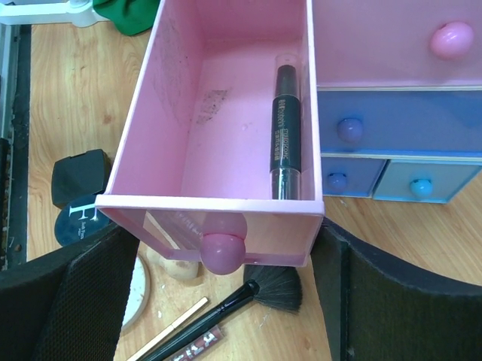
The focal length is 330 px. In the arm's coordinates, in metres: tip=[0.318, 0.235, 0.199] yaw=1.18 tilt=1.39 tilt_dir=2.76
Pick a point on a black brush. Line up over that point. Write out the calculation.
Black brush: at (271, 286)
Going straight down, the gripper lands at: (251, 294)
Error right in the image ≈ 0.019 m
Error up in the image ≈ 0.007 m
Image right, in the arm's axes = (cos(yaw), sin(yaw)) = (cos(1.18), sin(1.18)) = (0.381, 0.925)
Image up, in the arm's axes = (-sin(yaw), cos(yaw)) = (-0.925, 0.381)
Move = error right × image right + error up × image up = 0.019 × (0.381, 0.925) + 0.007 × (-0.925, 0.381) = (0.001, 0.020) m
New position = tip + move = (0.318, 0.235) + (0.001, 0.020) = (0.319, 0.255) m
Length of the move = √(0.001² + 0.020²) = 0.02002 m
Lined up to begin with (within 0.02 m)? 0.02002 ≥ 0.02, so no
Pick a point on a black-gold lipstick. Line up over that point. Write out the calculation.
Black-gold lipstick: at (287, 105)
Going straight down, the gripper lands at: (251, 294)
Error right in the image ≈ 0.032 m
Error up in the image ≈ 0.061 m
Image right, in the arm's axes = (cos(yaw), sin(yaw)) = (cos(1.18), sin(1.18)) = (0.381, 0.925)
Image up, in the arm's axes = (-sin(yaw), cos(yaw)) = (-0.925, 0.381)
Move = error right × image right + error up × image up = 0.032 × (0.381, 0.925) + 0.061 × (-0.925, 0.381) = (-0.044, 0.053) m
New position = tip + move = (0.318, 0.235) + (-0.044, 0.053) = (0.274, 0.288) m
Length of the move = √((-0.044)² + 0.053²) = 0.069 m
Lined up to begin with (within 0.02 m)? 0.069 ≥ 0.02, so no
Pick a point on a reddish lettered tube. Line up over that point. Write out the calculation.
Reddish lettered tube: at (209, 338)
Going straight down, the gripper lands at: (251, 294)
Error right in the image ≈ -0.038 m
Error up in the image ≈ -0.036 m
Image right, in the arm's axes = (cos(yaw), sin(yaw)) = (cos(1.18), sin(1.18)) = (0.381, 0.925)
Image up, in the arm's axes = (-sin(yaw), cos(yaw)) = (-0.925, 0.381)
Move = error right × image right + error up × image up = -0.038 × (0.381, 0.925) + (-0.036) × (-0.925, 0.381) = (0.019, -0.049) m
New position = tip + move = (0.318, 0.235) + (0.019, -0.049) = (0.337, 0.186) m
Length of the move = √(0.019² + (-0.049)²) = 0.053 m
Lined up to begin with (within 0.02 m)? 0.053 ≥ 0.02, so no
